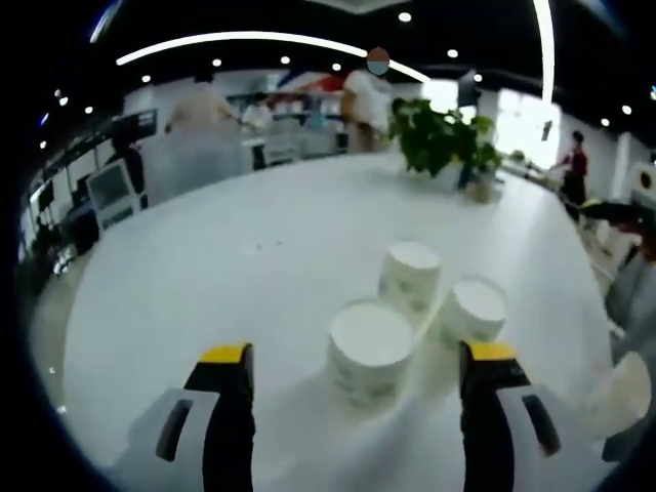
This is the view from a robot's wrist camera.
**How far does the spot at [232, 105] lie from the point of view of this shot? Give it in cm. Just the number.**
326.4

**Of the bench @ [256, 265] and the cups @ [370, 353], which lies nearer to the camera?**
cups

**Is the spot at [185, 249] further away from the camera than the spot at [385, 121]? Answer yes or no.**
No

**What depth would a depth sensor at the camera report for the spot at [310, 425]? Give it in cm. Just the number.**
13.1

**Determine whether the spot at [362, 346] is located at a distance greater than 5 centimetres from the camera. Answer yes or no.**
Yes

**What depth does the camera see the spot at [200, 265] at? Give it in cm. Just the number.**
29.1

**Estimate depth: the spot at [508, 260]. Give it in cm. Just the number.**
33.3

